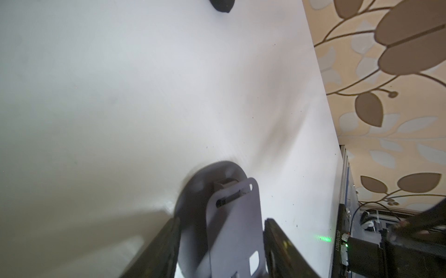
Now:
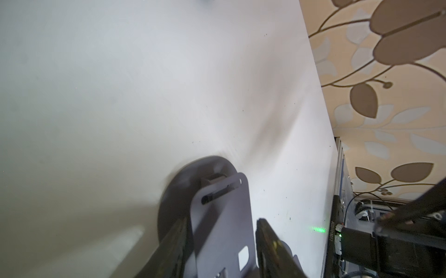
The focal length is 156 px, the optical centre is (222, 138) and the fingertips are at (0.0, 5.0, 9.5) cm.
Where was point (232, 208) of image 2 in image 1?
[243, 212]
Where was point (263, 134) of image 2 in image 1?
[271, 141]
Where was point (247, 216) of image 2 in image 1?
[257, 221]
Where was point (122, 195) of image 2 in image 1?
[131, 202]
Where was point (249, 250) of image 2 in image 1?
[259, 255]
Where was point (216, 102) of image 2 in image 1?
[228, 109]
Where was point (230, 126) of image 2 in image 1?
[241, 133]
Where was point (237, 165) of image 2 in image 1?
[247, 171]
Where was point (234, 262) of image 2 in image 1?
[246, 267]
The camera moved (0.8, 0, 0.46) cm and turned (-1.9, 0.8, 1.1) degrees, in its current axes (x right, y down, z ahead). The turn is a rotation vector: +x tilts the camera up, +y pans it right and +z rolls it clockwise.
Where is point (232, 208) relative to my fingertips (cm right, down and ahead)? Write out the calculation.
Match in image 1: (243, 212)
Lens distortion: small
Without the rotation = (243, 212) rotated by (1.9, -0.8, -1.1) degrees = (242, 205)
Disparity in x = 242 - 232 = 10 px
Pixels from centre = 242 - 222 = 20 px
Depth = (focal length · move right - pixels from centre · move ahead) / disparity = (156 · 0.8 - 20 · 0.46) / 10 = (124.8 - 9.2) / 10 = 115.6 / 10 = 11.6 cm
Right of the camera ≈ 0.8 cm
Down from the camera ≈ 4.9 cm
From the fingertips = (right, down, depth) - fingertips = (0.8, 4.9, 11.6) - (0.0, 5.0, 9.5) = (0.8, -0.1, 2.1) cm
If I closed now, would that point be between the fingertips? no
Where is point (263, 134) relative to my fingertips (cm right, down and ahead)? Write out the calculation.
Match in image 1: (271, 141)
Lens distortion: small
Without the rotation = (271, 141) rotated by (1.9, -0.8, -1.1) degrees = (269, 135)
Disparity in x = 269 - 263 = 6 px, too small to triangulate
Depth by eye ≈ 18.8 cm
Right of the camera = (x - centre x) · depth / focal length = (263 - 222) · 18.8 / 156 = 4.9 cm
Down from the camera = (y - centre y) · depth / focal length = (134 - 138) · 18.8 / 156 = -0.5 cm
From the fingertips = (right, down, depth) - fingertips = (4.9, -0.5, 18.8) - (0.0, 5.0, 9.5) = (4.9, -5.5, 9.3) cm
If I closed now, would that point be between the fingertips? no
